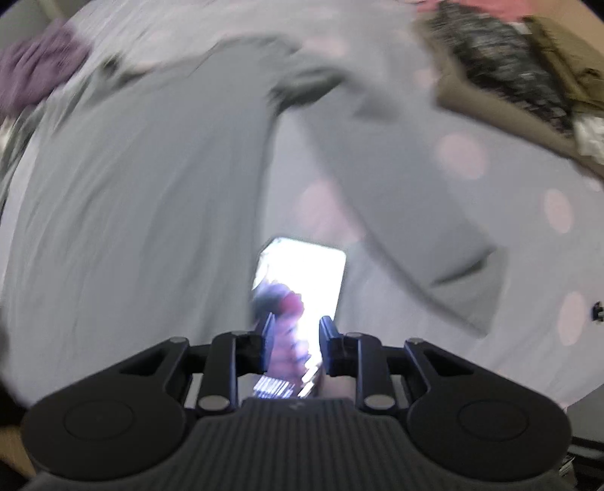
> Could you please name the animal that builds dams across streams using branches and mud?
The beaver
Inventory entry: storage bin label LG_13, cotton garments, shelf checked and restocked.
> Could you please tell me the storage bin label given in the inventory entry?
The storage bin label is LG_13.
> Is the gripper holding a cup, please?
No, the gripper is not holding a cup.
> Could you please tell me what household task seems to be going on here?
Folding or sorting laundry
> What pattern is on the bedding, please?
Pale pink polka dots
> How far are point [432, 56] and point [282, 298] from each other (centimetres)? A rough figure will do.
Roughly 48 centimeters in a straight line.
